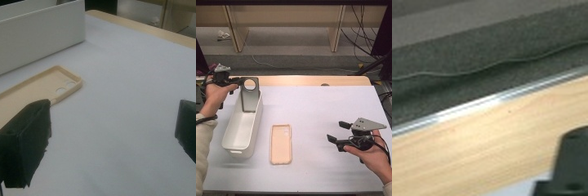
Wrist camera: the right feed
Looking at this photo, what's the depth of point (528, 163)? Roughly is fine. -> Point (528, 163) has a depth from the camera of 0.3 meters.
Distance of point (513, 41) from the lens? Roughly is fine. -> The range from the camera to point (513, 41) is 1.5 meters.
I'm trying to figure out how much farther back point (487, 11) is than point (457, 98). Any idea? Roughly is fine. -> The depth of point (487, 11) exceeds that of point (457, 98) by 0.3 meters.
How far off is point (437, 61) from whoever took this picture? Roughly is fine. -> The range from the camera to point (437, 61) is 1.5 meters.
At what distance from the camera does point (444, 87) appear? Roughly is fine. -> Judging by eye, point (444, 87) is 1.4 meters from the camera.
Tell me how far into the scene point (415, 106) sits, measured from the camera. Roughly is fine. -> Judging by eye, point (415, 106) is 1.4 meters from the camera.
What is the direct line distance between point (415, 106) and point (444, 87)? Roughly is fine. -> Going straight from point (415, 106) to point (444, 87) covers 0.1 meters.
